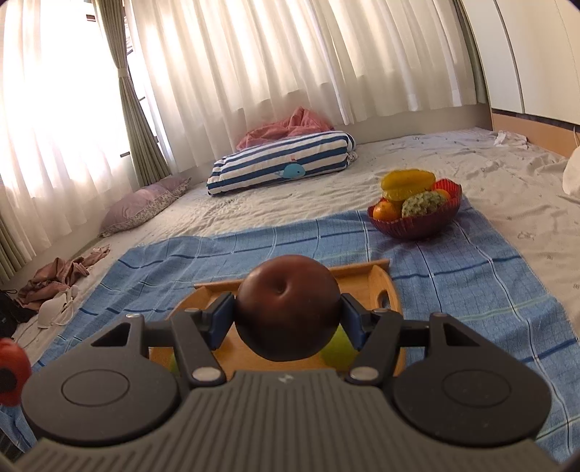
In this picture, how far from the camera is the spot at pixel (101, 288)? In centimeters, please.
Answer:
62.9 cm.
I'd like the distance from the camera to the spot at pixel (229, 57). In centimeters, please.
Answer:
143.5 cm.
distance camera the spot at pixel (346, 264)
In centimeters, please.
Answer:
47.8 cm.
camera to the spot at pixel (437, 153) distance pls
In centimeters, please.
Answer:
97.7 cm.
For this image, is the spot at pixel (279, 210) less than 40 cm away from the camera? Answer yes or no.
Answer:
No.
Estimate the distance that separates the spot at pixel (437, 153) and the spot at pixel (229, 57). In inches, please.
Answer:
52.9 in.
